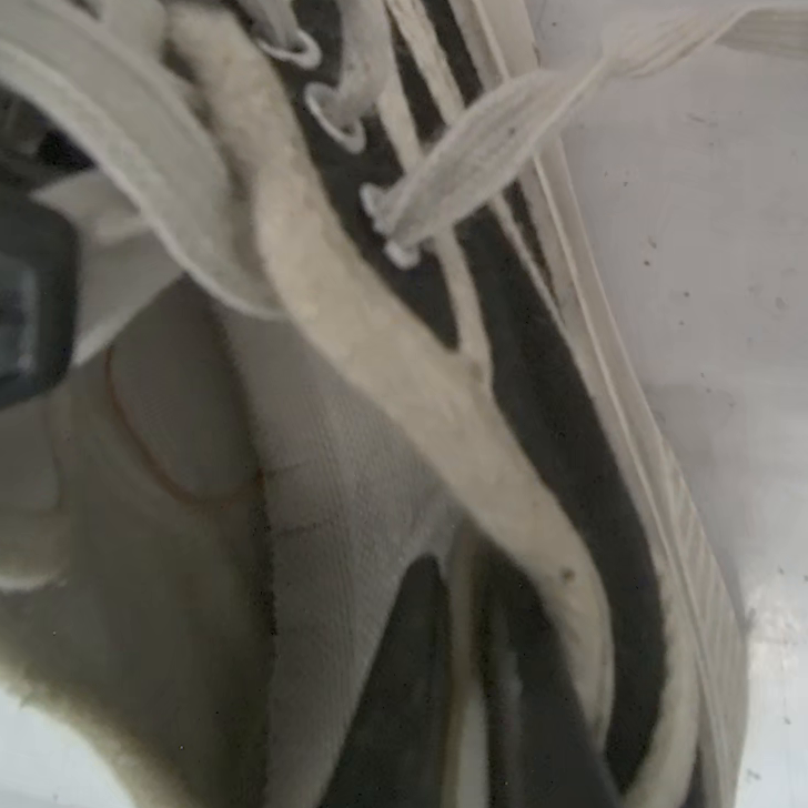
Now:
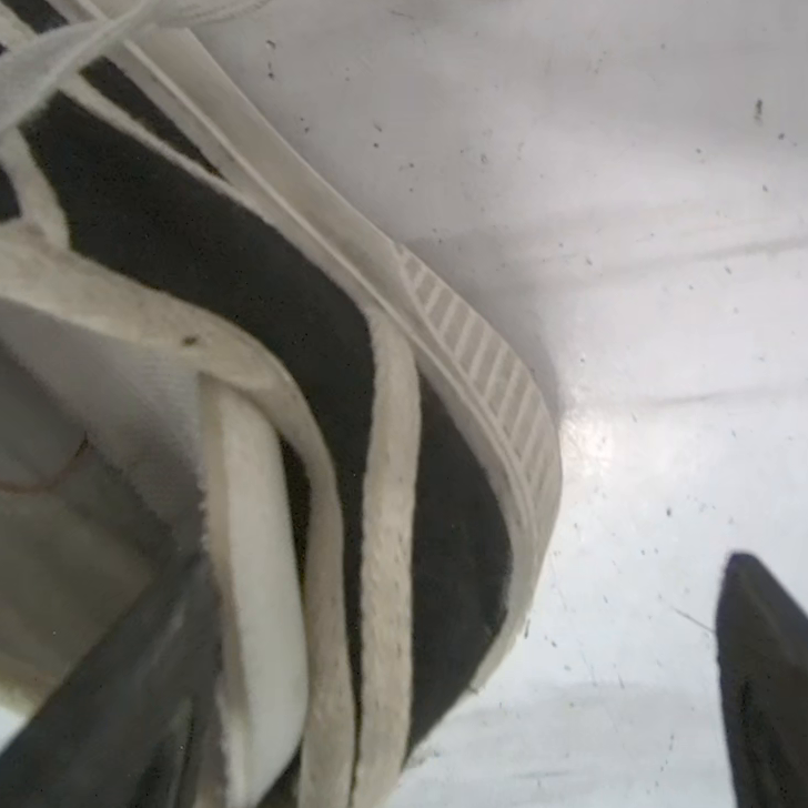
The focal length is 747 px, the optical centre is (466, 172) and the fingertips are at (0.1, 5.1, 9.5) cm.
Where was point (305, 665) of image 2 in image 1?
out of view
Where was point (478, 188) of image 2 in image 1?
[769, 337]
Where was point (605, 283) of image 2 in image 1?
out of view
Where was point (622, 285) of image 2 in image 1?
out of view
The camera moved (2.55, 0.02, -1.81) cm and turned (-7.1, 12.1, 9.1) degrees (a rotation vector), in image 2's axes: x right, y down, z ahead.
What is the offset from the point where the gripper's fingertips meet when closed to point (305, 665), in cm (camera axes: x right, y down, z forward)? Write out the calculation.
Same point in image 1: out of view, so can't triangulate
Depth by eye ≈ 10.6 cm
Right of the camera ≈ -2.3 cm
Down from the camera ≈ 6.5 cm
Offset = (right, down, depth) - fingertips = (-2.3, 6.5, 10.6) - (0.1, 5.1, 9.5) = (-2.4, 1.4, 1.1) cm
Would the fingertips close on that exact spot? no
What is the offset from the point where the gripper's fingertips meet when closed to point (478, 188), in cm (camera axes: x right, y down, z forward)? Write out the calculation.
Same point in image 1: (769, 337)
Lens distortion: small
With the camera's turn undone = (769, 337) rotated by (7.1, -12.1, -9.1) degrees = (608, 201)
Parallax in x = 608 - 478 = 130 px
Pixels from centre = 608 - 466 = 142 px
Depth = (focal length × move right - pixels from centre × move ahead) / parallax = (747 × 2.55 - 142 × (-1.81)) / 130 = (1904.85 - (-257.02)) / 130 = 2161.87 / 130 = 16.6 cm
Right of the camera = (x - centre x) × depth / focal length = (478 - 466) × 16.6 / 747 = 0.3 cm
Down from the camera = (y - centre y) × depth / focal length = (188 - 172) × 16.6 / 747 = 0.4 cm
Offset = (right, down, depth) - fingertips = (0.3, 0.4, 16.6) - (0.1, 5.1, 9.5) = (0.2, -4.7, 7.1) cm
Would the fingertips close on that exact spot? no
